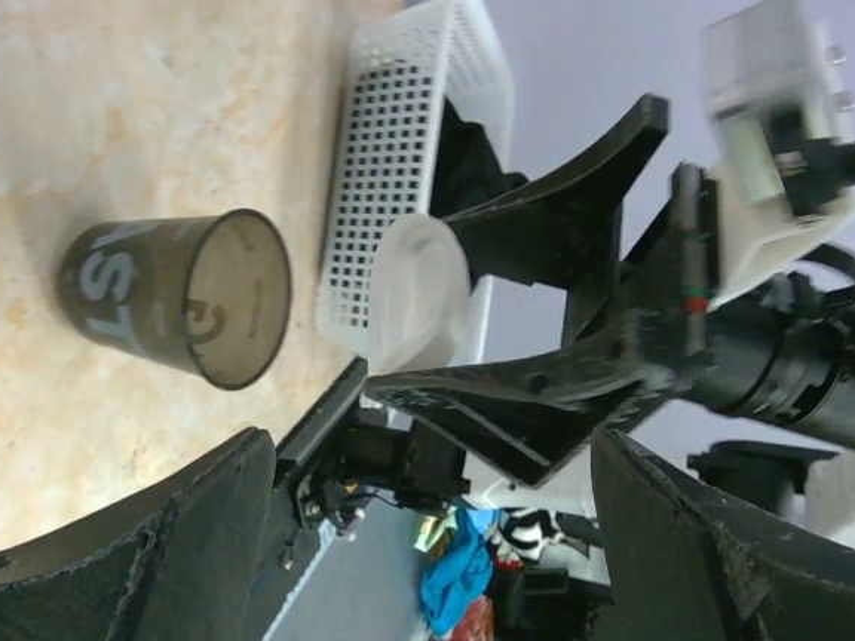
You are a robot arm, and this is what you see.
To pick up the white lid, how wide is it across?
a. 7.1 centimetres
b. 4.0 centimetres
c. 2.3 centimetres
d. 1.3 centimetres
b
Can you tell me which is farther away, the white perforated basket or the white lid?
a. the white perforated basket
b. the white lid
a
